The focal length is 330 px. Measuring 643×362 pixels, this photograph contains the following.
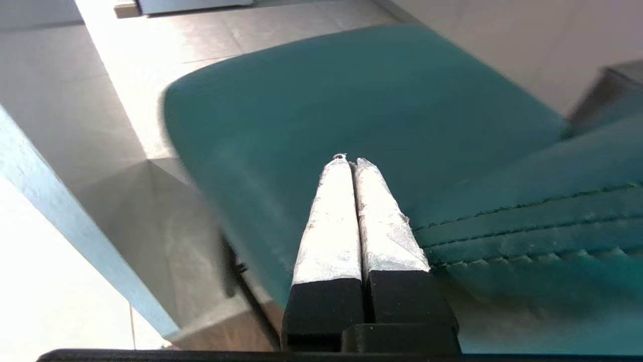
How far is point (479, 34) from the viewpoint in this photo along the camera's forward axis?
1362 mm

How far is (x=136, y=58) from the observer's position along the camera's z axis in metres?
1.445

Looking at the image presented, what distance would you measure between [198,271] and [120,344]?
228mm

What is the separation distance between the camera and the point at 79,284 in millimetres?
806

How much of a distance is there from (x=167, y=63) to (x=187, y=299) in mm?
1113

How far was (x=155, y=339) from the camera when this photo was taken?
29.48 inches

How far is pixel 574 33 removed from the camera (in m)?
1.069

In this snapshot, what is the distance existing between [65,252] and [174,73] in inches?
34.08

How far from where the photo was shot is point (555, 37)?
112.2cm

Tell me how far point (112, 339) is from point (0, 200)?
0.582m

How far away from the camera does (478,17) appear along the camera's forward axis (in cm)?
134.5

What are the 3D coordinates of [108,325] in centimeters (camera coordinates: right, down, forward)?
(-49.6, 32.3, 75.2)

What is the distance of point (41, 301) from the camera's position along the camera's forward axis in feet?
2.527

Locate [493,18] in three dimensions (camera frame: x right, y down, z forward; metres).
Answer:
(0.685, -0.674, 1.295)

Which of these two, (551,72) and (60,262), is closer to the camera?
(60,262)

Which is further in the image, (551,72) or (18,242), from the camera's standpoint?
(551,72)

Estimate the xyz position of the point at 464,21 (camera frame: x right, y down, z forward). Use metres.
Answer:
(0.619, -0.716, 1.408)

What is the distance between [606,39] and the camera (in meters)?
1.004

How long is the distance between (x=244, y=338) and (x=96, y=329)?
338mm

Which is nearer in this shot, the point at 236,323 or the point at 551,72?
the point at 236,323

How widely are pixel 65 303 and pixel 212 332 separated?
1.180ft
